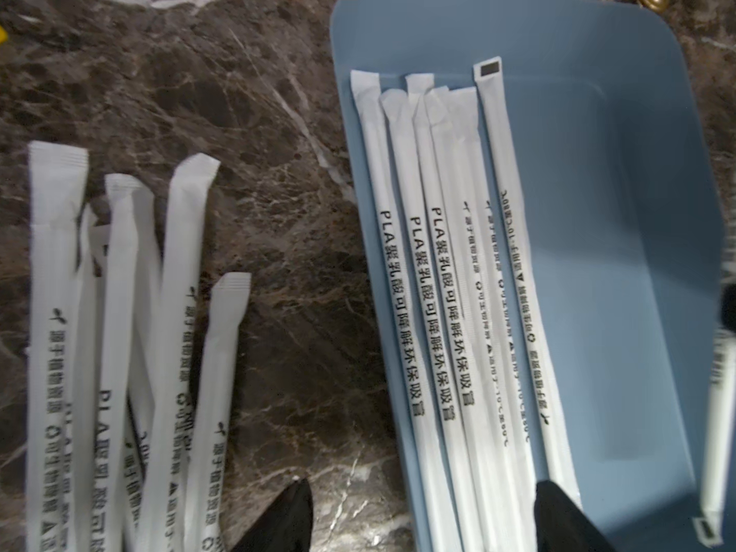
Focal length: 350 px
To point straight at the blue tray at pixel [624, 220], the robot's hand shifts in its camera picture up.
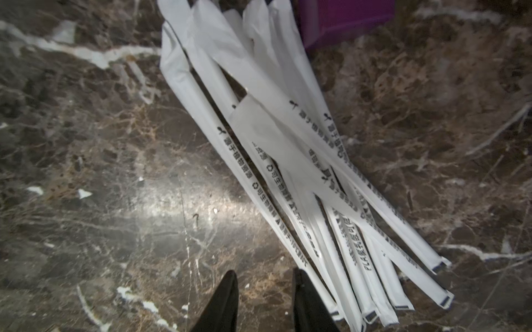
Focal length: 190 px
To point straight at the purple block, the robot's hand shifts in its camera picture up.
